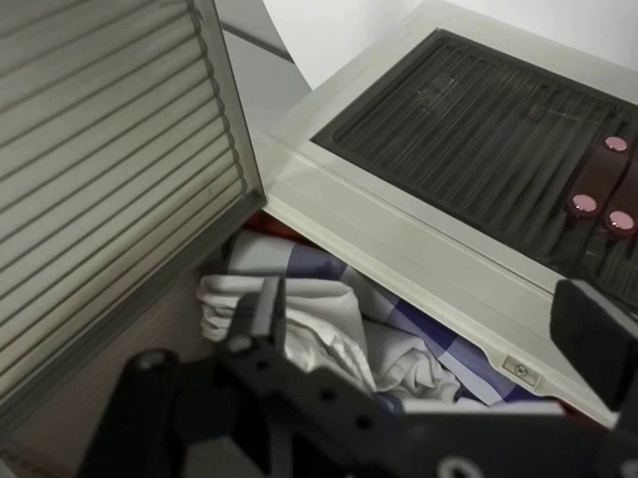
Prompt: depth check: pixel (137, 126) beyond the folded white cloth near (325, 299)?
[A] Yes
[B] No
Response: [B] No

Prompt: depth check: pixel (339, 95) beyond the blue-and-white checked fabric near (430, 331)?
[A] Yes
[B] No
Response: [A] Yes

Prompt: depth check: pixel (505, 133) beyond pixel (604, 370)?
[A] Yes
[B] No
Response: [A] Yes

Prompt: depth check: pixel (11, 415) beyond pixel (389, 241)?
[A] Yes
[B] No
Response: [B] No

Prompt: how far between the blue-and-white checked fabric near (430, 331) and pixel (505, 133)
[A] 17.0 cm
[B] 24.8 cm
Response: [A] 17.0 cm

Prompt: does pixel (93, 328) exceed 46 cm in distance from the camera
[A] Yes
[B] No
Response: [B] No

